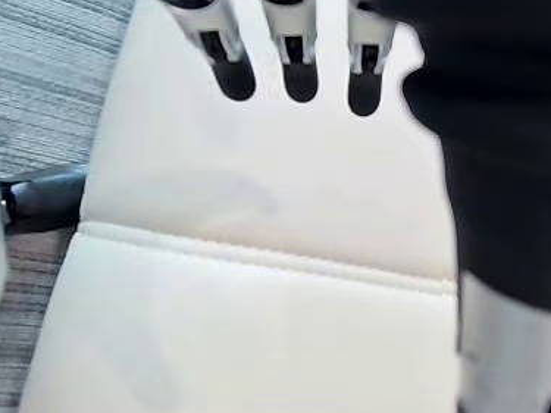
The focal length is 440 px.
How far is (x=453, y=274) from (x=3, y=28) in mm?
559

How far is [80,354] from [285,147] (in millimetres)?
136

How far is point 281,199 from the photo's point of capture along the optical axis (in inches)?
9.41

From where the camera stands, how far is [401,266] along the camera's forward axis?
25.8cm

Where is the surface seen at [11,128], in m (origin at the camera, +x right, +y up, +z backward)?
(-0.288, 0.089, -0.556)

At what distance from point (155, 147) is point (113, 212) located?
0.037 metres

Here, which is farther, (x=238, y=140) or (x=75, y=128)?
(x=75, y=128)

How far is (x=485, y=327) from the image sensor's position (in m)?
0.065

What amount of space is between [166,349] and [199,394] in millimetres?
26

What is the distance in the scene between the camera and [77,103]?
0.577 metres

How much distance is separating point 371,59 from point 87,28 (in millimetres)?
530

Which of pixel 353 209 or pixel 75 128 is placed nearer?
pixel 353 209

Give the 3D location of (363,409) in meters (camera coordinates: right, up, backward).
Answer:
(0.049, -0.111, -0.245)

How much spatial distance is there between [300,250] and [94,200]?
0.105 meters

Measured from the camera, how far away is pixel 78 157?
576 millimetres

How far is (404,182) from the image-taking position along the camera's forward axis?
0.263m

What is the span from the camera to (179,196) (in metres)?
0.233

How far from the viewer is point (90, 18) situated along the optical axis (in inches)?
23.01

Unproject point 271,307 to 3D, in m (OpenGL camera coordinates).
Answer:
(-0.001, -0.051, -0.233)

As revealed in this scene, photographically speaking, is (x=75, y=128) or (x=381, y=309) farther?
(x=75, y=128)

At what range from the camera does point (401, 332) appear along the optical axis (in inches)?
10.05
